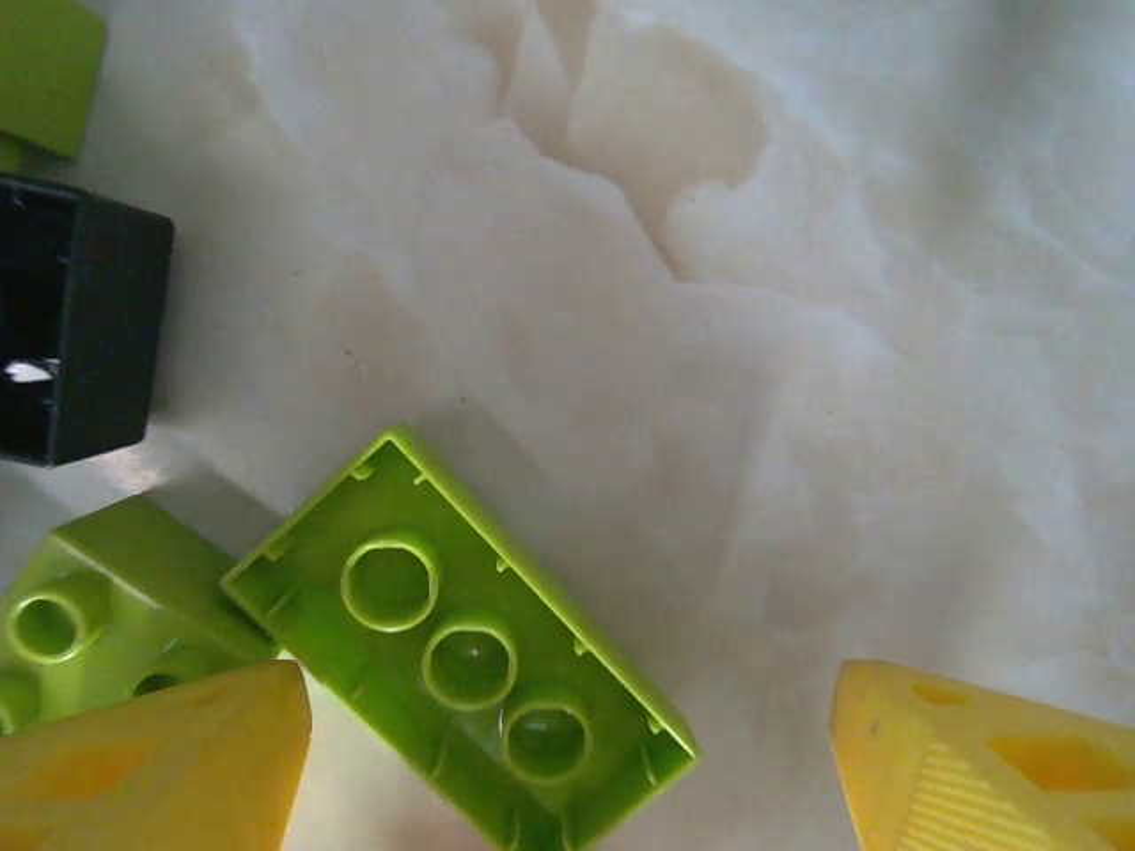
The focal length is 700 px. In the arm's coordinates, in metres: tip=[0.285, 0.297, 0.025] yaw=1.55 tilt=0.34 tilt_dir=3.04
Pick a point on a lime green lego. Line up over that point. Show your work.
Lime green lego: pixel (392, 585)
Spot straight below the gripper: (571, 678)
Offset right in the image ≈ -0.024 m
Offset up in the image ≈ 0.013 m
Image right, in the arm's axes = (cos(yaw), sin(yaw)) = (cos(1.55), sin(1.55)) = (0.021, 1.000)
Image up, in the arm's axes = (-sin(yaw), cos(yaw)) = (-1.000, 0.021)
Move = offset right · image right + offset up · image up = -0.024 · (0.021, 1.000) + 0.013 · (-1.000, 0.021) = (-0.014, -0.024) m
Goal = tip + move = (0.285, 0.297) + (-0.014, -0.024) = (0.271, 0.273) m
Distance to move = √((-0.014)² + (-0.024)²) = 0.028 m
Lined up to begin with (within 0.02 m)? 0.028 ≥ 0.02, so no
